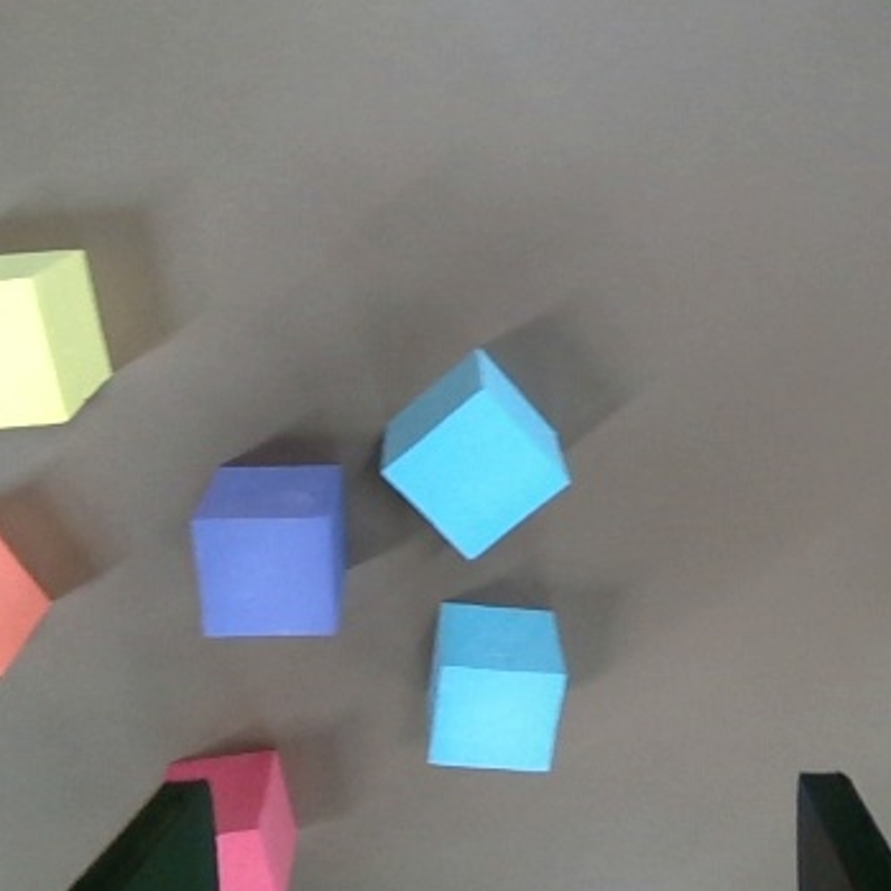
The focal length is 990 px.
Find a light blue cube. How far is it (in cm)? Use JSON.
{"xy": [501, 667], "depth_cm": 48.0}
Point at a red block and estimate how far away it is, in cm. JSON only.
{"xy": [256, 828], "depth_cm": 49.2}
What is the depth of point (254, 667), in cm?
52.6
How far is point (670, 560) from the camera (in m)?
0.532
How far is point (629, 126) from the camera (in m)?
0.446
